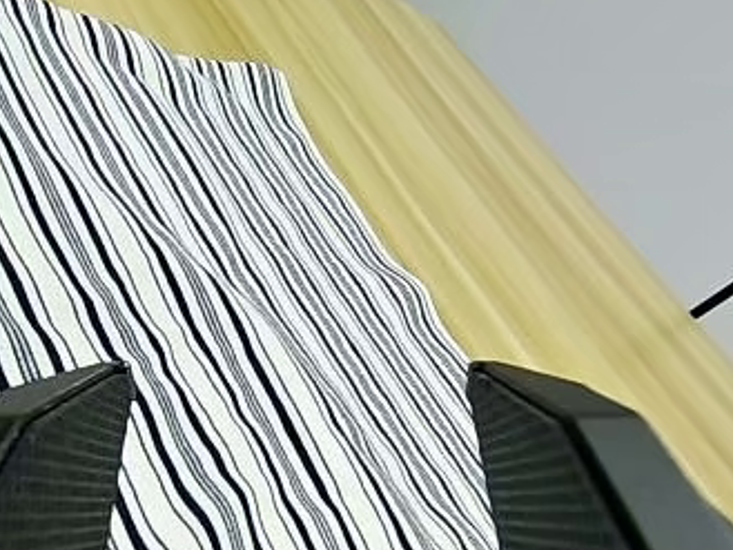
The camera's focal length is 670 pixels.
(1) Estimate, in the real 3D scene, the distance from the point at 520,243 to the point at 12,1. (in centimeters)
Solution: 39.5
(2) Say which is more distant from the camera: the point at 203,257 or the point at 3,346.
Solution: point at 203,257
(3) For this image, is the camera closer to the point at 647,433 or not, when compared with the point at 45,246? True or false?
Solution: True
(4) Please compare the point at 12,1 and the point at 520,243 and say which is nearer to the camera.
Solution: point at 12,1
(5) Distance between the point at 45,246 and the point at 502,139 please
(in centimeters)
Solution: 64.4
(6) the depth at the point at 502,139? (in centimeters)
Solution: 78.9
